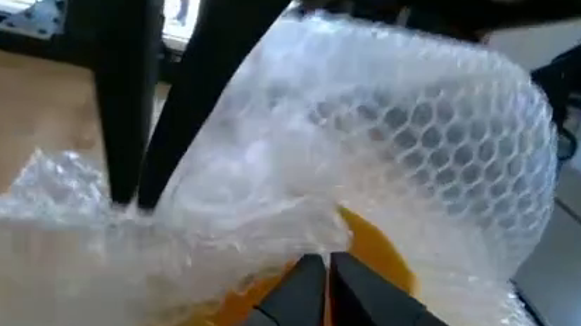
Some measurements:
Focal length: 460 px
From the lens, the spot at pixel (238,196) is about 129mm away.
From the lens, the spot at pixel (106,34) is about 108mm away.
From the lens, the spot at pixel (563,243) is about 2128mm away.
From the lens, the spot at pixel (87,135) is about 388mm away.
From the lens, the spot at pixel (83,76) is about 499mm away.
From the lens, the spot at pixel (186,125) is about 117mm away.
